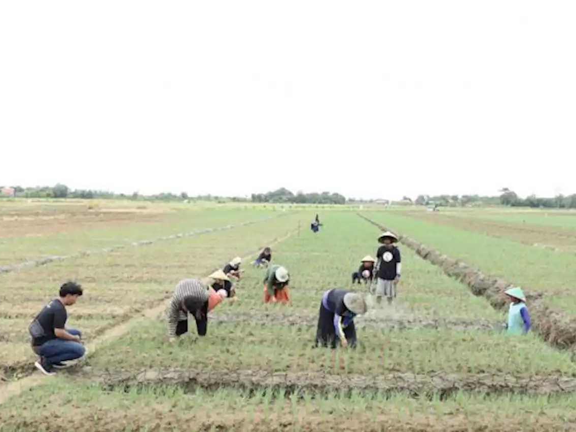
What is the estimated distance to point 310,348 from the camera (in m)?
8.14

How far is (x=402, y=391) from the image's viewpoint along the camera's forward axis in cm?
674

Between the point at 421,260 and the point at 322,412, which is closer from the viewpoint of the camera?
the point at 322,412

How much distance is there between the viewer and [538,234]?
41625mm

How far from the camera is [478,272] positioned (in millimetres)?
16759

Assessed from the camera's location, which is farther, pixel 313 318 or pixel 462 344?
pixel 313 318

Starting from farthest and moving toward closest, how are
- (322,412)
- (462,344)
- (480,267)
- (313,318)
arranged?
(480,267), (313,318), (462,344), (322,412)

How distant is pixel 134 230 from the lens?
36.3m

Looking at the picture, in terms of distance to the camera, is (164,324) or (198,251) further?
(198,251)

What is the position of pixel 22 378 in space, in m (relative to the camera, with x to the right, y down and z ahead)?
(-3.07, 1.88, 7.16)

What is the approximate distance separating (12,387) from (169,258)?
1401 cm

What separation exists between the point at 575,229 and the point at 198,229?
28898 millimetres

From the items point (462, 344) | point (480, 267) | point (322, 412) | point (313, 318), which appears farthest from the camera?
point (480, 267)

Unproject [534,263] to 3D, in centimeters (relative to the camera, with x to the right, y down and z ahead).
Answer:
(811, 156, 2024)

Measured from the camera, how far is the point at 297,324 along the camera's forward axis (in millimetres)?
10038

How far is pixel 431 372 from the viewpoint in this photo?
7.20m

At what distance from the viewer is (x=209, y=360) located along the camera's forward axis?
24.4 feet

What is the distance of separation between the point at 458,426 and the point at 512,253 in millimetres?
19763

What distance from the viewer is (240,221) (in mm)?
52375

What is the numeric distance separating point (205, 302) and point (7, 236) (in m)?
24.9

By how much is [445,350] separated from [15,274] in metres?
11.7

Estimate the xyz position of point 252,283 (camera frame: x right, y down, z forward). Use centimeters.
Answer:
(-83, 158, 1440)

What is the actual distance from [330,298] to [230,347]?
147cm
